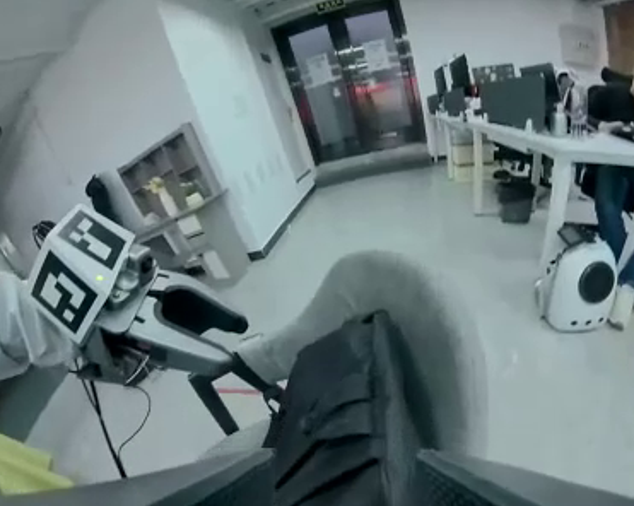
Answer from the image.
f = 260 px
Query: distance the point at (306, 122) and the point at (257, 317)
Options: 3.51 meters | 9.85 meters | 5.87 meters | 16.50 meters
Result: 3.51 meters
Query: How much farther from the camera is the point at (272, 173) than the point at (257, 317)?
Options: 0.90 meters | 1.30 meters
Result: 1.30 meters
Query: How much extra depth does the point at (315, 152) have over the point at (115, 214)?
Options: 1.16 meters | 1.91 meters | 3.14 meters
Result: 1.91 meters
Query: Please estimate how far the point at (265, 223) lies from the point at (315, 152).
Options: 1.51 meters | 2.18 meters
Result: 2.18 meters
